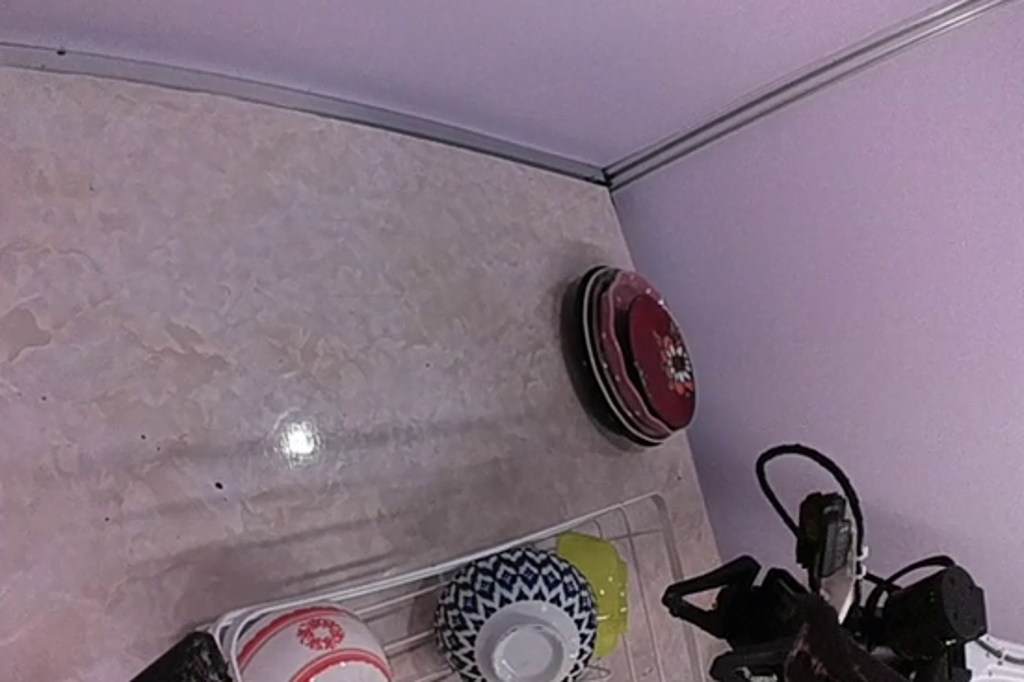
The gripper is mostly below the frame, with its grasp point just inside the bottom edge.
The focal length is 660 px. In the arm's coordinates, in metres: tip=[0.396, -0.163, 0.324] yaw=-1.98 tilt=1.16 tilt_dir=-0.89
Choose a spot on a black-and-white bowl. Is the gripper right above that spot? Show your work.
Black-and-white bowl: pixel (515, 617)
Spot straight below the gripper: (85, 633)
Offset right in the image: about 0.236 m
Offset up in the image: about 0.032 m
Image right, in the arm's axes = (cos(yaw), sin(yaw)) = (cos(-1.98), sin(-1.98)) = (-0.398, -0.917)
Image up, in the arm's axes = (-sin(yaw), cos(yaw)) = (0.917, -0.398)
Move = offset right * image right + offset up * image up = 0.236 * (-0.398, -0.917) + 0.032 * (0.917, -0.398) = (-0.065, -0.229) m
New position = tip + move = (0.396, -0.163) + (-0.065, -0.229) = (0.331, -0.392) m
Distance to move = sqrt((-0.065)^2 + (-0.229)^2) = 0.238 m
Lined up (within 0.02 m)? 0.238 >= 0.02, so no
